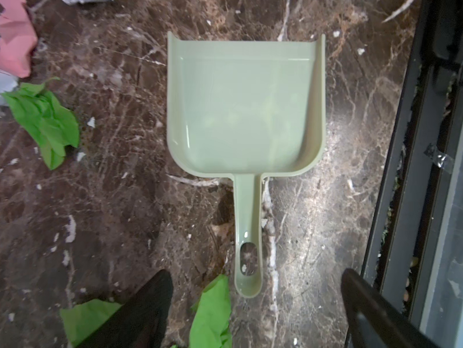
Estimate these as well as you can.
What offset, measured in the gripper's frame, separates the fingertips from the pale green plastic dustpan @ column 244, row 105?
0.007 meters left / 0.057 meters up / 0.114 meters forward

